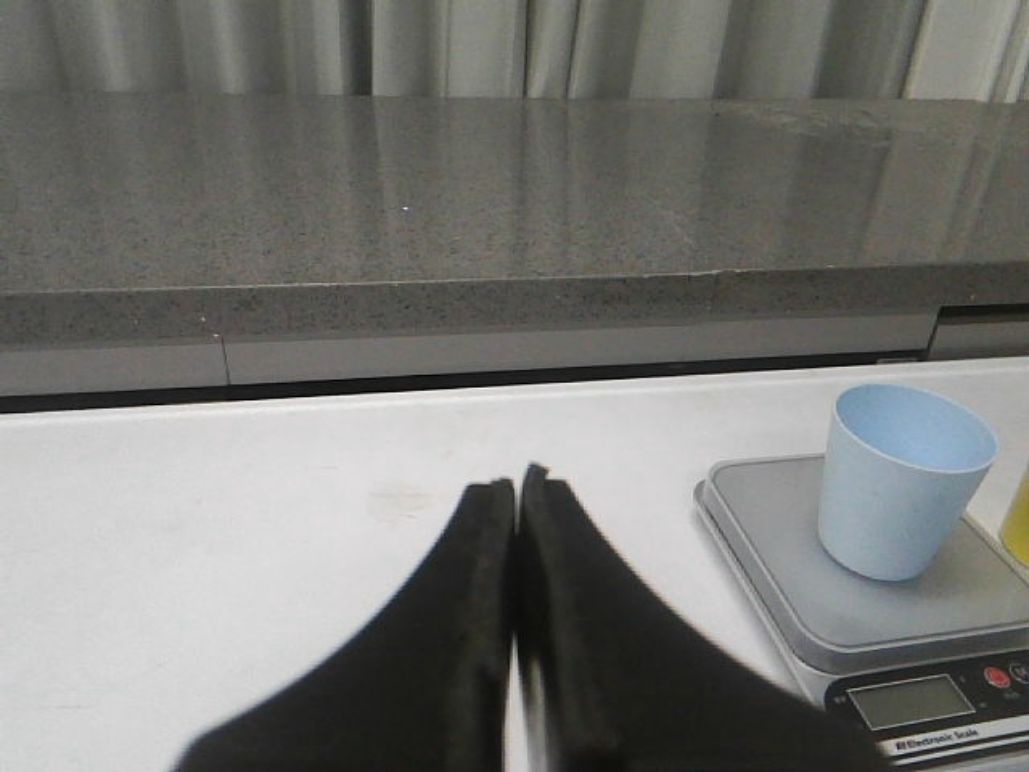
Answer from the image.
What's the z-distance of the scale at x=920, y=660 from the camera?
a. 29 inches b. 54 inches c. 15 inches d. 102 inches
c
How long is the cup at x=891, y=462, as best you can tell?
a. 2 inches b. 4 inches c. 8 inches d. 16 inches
b
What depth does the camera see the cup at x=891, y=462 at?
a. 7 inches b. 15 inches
b
